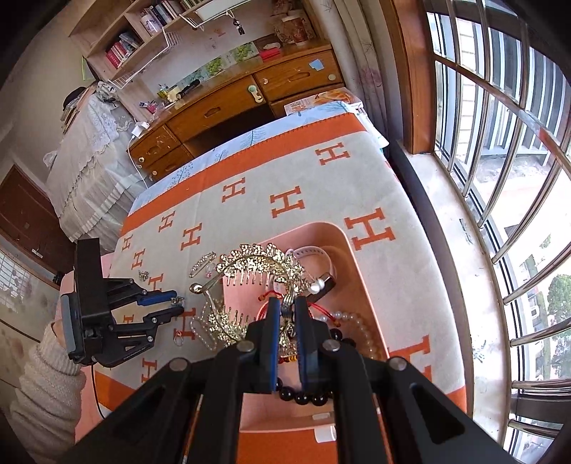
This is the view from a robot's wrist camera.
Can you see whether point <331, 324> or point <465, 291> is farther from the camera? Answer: point <465, 291>
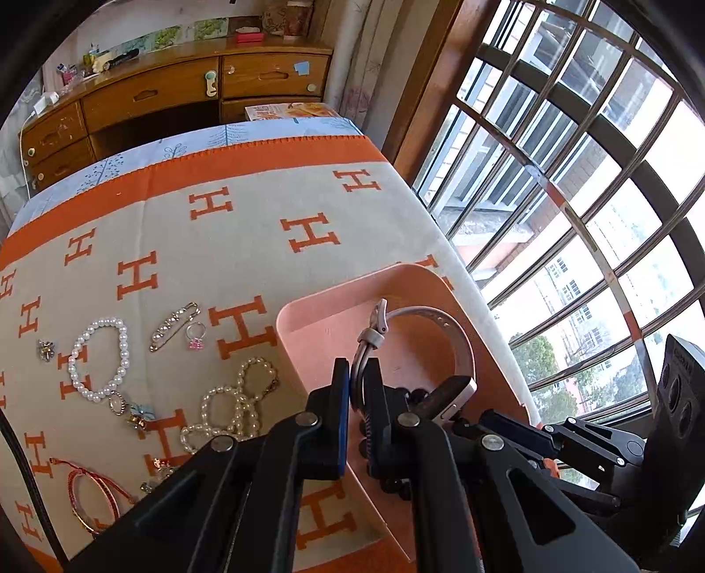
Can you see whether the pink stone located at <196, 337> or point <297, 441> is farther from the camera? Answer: the pink stone located at <196, 337>
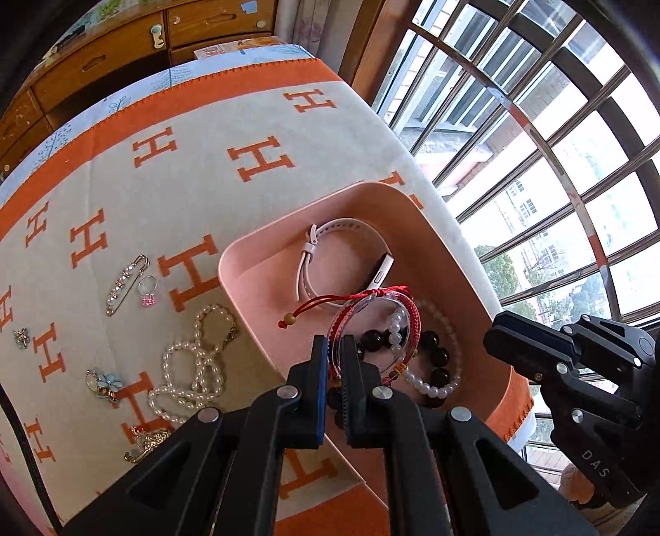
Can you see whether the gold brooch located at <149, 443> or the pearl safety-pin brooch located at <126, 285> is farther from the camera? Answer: the pearl safety-pin brooch
